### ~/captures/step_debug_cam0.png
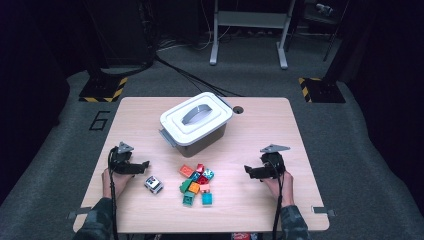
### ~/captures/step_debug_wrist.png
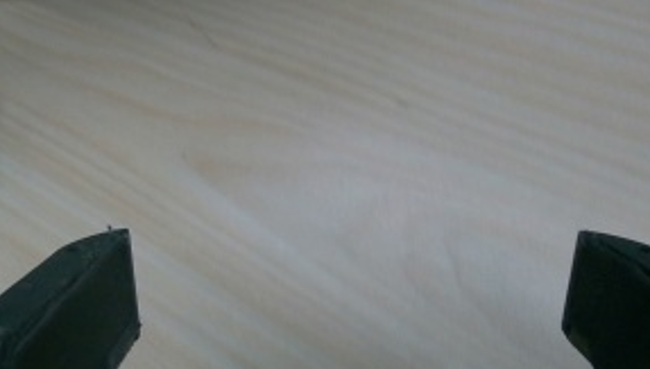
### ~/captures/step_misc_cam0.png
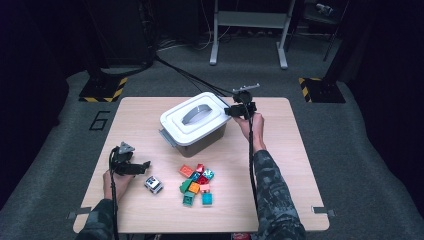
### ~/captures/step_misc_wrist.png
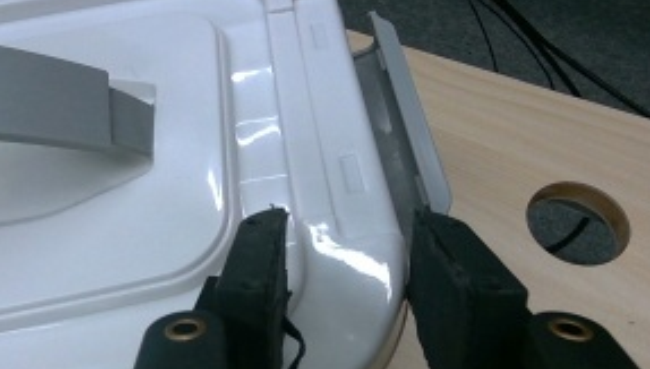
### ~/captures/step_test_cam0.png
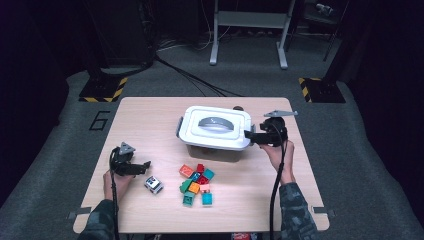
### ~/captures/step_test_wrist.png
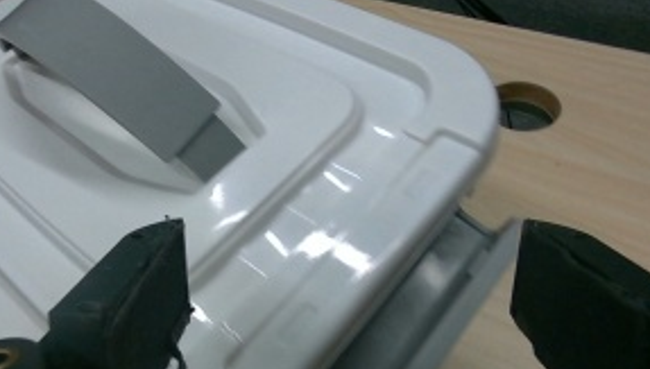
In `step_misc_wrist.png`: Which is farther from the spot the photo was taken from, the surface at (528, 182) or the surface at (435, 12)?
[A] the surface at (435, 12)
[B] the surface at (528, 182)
[A] the surface at (435, 12)
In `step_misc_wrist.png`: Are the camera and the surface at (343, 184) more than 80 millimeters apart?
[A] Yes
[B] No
[A] Yes
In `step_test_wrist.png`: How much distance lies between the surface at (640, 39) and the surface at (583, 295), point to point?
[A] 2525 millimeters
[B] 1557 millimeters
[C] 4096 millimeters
[B] 1557 millimeters
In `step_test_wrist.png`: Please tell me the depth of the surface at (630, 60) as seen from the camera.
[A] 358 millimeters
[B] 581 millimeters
[A] 358 millimeters
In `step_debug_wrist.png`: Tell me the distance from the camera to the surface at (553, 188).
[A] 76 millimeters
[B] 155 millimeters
[B] 155 millimeters
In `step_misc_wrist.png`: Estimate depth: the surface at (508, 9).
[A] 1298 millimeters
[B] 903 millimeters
[A] 1298 millimeters
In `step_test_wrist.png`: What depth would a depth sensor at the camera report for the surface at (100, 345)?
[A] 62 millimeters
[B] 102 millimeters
[A] 62 millimeters
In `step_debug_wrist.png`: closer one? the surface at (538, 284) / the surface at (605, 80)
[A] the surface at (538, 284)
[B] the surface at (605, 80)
[A] the surface at (538, 284)
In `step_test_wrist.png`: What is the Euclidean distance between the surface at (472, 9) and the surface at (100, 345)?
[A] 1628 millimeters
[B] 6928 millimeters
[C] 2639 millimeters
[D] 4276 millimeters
[A] 1628 millimeters
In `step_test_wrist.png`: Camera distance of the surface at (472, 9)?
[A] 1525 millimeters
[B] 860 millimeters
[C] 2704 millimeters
[A] 1525 millimeters
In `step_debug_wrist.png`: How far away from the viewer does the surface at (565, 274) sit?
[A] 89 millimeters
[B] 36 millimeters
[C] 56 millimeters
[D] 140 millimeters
[D] 140 millimeters
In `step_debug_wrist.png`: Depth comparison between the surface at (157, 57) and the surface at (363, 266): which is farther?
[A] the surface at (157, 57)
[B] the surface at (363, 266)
[A] the surface at (157, 57)
